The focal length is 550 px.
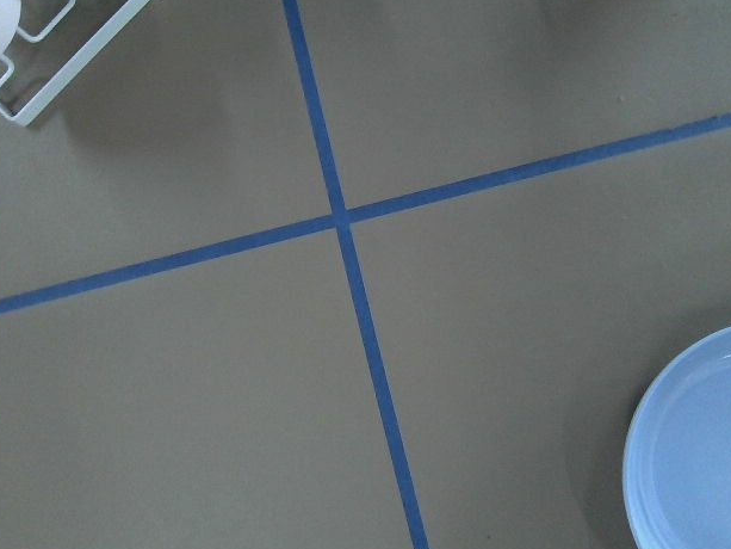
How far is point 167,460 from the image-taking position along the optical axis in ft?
1.243

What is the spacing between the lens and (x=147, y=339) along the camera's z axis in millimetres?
384

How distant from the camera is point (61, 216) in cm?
39.0

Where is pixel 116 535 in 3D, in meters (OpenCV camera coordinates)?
(-0.170, 0.178, 0.377)

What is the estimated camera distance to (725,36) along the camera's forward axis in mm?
383

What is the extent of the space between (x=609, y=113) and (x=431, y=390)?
227 mm

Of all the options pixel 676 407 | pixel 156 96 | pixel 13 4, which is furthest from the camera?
pixel 156 96

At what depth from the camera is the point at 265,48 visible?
0.392 meters

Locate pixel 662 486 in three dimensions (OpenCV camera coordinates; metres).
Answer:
(0.197, 0.141, 0.368)

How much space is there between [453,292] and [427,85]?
146 mm

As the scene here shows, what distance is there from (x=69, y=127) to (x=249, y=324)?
0.191m

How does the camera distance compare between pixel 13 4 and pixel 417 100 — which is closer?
pixel 13 4

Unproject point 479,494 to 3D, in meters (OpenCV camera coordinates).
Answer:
(0.077, 0.147, 0.371)

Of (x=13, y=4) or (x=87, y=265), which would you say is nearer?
(x=13, y=4)

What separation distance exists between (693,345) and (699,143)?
0.138m

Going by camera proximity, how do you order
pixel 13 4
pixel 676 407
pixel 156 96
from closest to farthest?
pixel 13 4, pixel 676 407, pixel 156 96

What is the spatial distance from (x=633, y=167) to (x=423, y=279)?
163mm

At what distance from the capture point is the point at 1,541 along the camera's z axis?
379 millimetres

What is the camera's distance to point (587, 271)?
0.378 meters

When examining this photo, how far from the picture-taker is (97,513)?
1.240 ft

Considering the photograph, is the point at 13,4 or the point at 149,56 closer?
the point at 13,4

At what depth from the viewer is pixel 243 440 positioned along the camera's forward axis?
0.378m

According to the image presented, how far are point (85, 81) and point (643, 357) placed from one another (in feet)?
1.422
